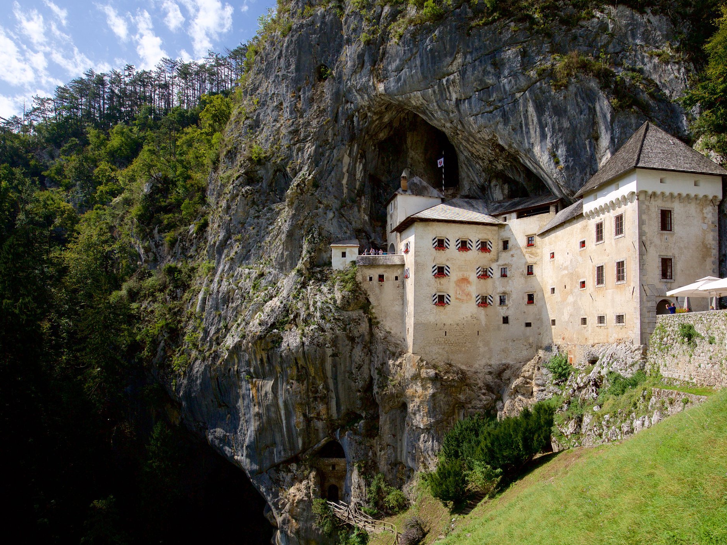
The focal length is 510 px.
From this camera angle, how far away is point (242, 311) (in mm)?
37429

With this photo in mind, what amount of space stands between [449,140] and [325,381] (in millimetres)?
21144

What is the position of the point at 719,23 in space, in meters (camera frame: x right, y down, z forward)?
(18.62, -13.02, 25.39)

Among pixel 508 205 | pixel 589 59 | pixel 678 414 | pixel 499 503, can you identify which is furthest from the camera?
pixel 508 205

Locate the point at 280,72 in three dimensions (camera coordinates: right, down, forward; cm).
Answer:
(-666, -1627, 4268)

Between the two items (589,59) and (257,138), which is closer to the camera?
(589,59)

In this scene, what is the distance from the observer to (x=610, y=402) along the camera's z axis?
20611mm

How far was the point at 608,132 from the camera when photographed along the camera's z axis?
27041 mm

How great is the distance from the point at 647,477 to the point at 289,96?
36821 millimetres

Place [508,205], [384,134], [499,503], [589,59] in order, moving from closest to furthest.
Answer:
1. [499,503]
2. [589,59]
3. [508,205]
4. [384,134]

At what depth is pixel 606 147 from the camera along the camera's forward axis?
88.8 feet

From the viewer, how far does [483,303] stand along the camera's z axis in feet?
105

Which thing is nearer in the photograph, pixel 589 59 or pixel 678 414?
pixel 678 414

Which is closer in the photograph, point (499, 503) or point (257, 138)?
point (499, 503)

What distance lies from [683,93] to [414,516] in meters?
27.3

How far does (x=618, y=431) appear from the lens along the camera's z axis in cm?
1885

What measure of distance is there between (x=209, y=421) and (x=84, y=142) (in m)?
64.0

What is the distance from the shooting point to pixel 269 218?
40.1 meters

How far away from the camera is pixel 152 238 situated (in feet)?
160

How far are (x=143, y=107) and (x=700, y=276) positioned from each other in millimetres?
82346

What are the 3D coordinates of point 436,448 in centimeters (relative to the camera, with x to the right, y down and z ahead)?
(445, 1062, 3078)

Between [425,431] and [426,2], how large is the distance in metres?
27.3

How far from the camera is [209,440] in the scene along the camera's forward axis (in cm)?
3812
